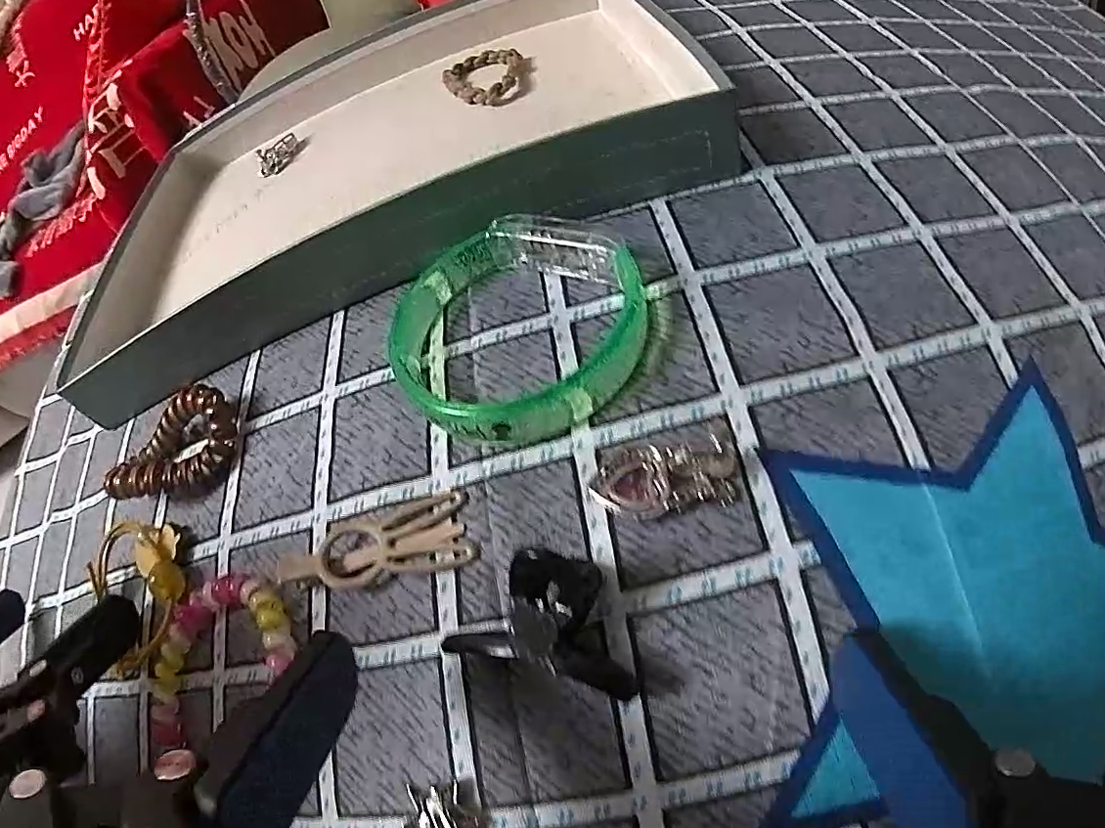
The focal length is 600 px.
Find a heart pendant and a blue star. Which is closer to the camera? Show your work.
Heart pendant: pixel (662, 478), depth ≈ 13.8 cm
Blue star: pixel (979, 574), depth ≈ 11.4 cm
Compare the depths: 11.4 < 13.8
Closer: blue star
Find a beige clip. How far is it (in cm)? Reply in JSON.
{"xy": [382, 551], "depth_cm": 14.5}
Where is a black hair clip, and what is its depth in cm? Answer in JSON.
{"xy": [553, 615], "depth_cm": 11.6}
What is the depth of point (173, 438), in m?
0.181
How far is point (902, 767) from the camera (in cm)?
7.6
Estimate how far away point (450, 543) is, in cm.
14.5
